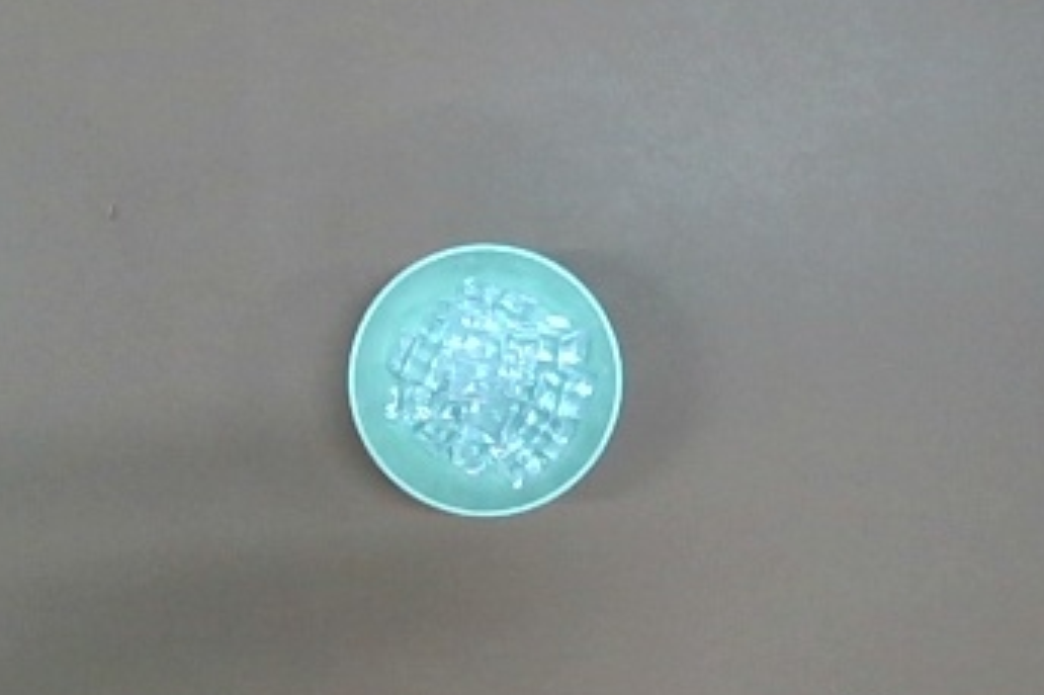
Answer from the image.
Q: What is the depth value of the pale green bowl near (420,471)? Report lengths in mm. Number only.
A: 594
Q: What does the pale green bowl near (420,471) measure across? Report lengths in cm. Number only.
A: 13.5
